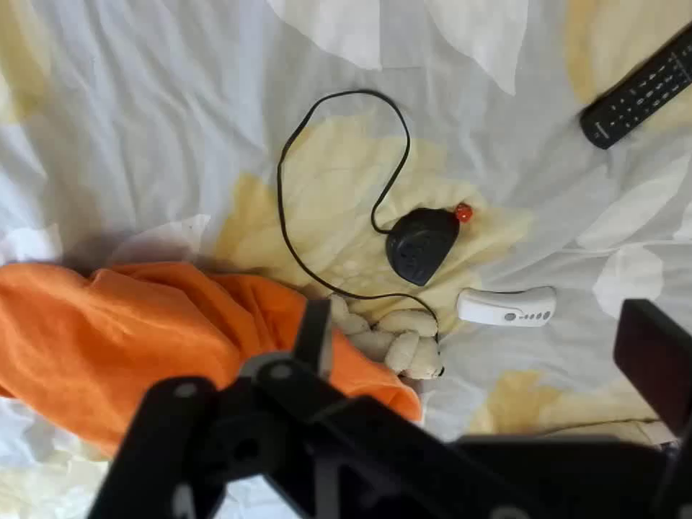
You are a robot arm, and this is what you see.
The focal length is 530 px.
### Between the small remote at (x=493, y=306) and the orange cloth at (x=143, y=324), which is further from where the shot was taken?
The small remote

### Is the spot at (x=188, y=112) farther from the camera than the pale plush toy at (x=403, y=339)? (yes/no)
No

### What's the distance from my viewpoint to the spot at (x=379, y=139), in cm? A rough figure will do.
56 cm

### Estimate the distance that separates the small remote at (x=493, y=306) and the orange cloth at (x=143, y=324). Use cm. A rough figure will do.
43 cm

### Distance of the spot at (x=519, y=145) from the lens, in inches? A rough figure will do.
22 in

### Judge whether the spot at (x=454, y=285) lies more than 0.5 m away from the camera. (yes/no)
Yes

